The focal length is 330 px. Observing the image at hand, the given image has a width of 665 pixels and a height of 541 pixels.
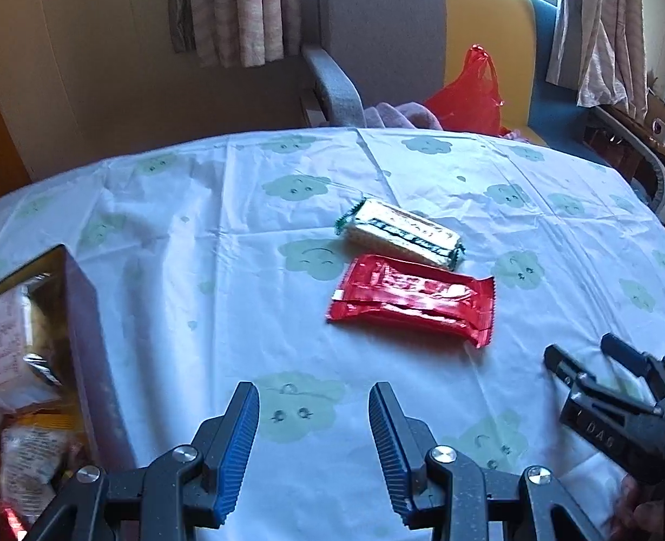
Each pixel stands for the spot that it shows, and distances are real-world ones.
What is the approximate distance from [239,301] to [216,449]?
0.163 m

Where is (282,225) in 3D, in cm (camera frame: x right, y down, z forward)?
(-4.4, -4.0, 29.0)

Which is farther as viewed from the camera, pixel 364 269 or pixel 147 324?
pixel 364 269

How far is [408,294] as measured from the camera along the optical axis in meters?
0.228

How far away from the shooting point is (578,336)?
0.225 metres

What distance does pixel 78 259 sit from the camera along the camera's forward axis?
25.4 cm

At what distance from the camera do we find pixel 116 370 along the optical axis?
0.186 meters

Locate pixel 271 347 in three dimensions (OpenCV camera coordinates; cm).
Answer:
(-4.0, 5.0, 20.9)

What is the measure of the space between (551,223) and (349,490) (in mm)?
346

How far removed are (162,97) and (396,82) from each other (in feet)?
2.929

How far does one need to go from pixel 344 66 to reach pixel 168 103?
733 millimetres

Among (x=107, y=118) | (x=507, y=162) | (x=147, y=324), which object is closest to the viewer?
(x=147, y=324)

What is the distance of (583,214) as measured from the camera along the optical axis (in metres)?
0.346

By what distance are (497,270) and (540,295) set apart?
0.046m

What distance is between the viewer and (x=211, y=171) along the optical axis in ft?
1.118

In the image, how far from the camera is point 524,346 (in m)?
0.218

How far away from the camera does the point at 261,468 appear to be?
15.6cm

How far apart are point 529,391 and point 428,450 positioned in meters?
0.167

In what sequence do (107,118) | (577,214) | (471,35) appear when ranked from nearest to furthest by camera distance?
(577,214)
(471,35)
(107,118)

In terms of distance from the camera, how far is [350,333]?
0.725 feet

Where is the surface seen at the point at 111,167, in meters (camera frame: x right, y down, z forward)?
(-0.296, -0.148, 0.364)

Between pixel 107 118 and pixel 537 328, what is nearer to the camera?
pixel 537 328

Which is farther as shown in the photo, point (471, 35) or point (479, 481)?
point (471, 35)
